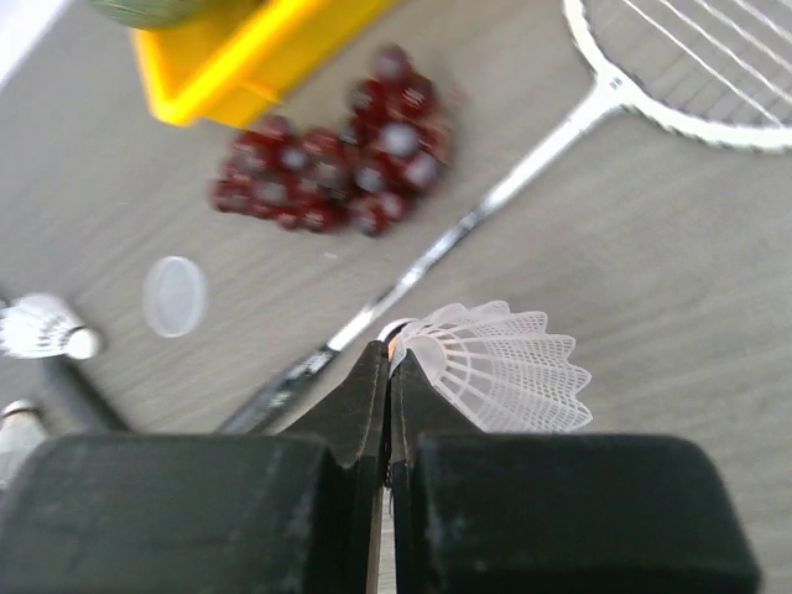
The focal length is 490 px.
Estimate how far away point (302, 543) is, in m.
0.04
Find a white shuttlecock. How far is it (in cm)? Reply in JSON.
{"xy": [40, 327], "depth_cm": 43.4}
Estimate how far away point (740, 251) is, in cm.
20.9
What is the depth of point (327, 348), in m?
0.30
